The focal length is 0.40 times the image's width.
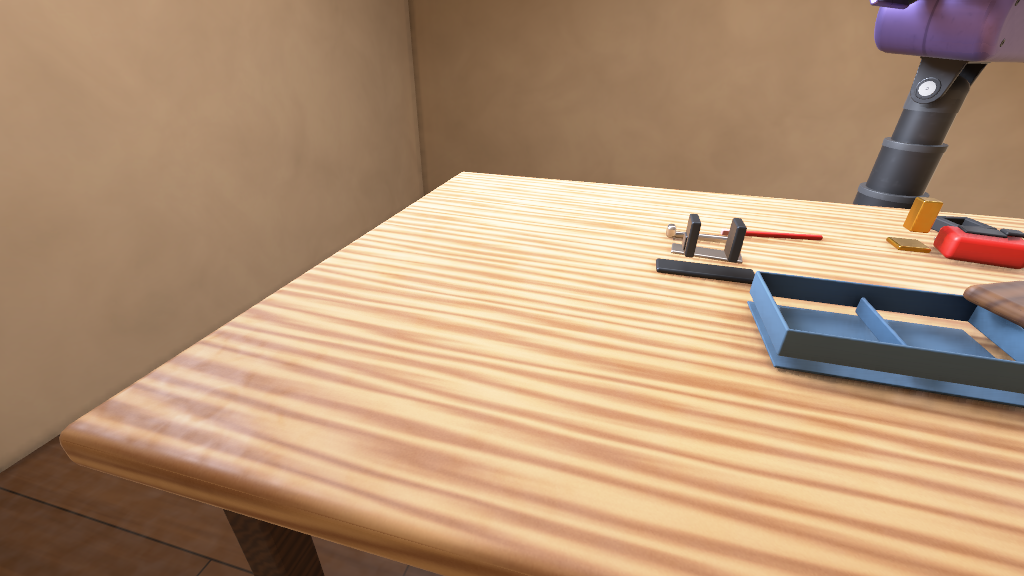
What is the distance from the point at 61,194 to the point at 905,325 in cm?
191.6

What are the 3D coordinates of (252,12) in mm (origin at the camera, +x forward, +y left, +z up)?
(1765, 1053, 1118)

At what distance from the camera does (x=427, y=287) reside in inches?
21.81

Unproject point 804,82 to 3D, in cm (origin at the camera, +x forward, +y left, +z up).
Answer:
(253.2, -170.3, 119.7)

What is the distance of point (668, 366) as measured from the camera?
0.42m

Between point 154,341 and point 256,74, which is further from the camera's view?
point 256,74

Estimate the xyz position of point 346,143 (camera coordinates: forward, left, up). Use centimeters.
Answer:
(246.3, 93.7, 81.8)

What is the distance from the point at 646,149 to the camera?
2918 mm

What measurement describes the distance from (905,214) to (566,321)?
814 mm

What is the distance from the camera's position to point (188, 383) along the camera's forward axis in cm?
38.9

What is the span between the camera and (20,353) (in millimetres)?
1207

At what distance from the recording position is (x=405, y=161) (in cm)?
314.2

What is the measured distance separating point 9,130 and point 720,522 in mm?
1755

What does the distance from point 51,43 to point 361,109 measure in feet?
4.83

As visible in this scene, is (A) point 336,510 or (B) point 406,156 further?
(B) point 406,156

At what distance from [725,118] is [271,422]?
10.007ft

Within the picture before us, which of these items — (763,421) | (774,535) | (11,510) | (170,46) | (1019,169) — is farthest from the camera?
(1019,169)

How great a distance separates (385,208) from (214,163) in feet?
4.29

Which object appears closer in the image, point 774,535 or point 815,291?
point 774,535

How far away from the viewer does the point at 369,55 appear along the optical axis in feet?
8.39

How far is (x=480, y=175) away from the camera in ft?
3.48

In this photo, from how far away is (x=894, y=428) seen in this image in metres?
0.36

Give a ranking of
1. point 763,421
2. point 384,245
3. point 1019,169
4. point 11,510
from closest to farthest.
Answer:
point 763,421 < point 384,245 < point 11,510 < point 1019,169
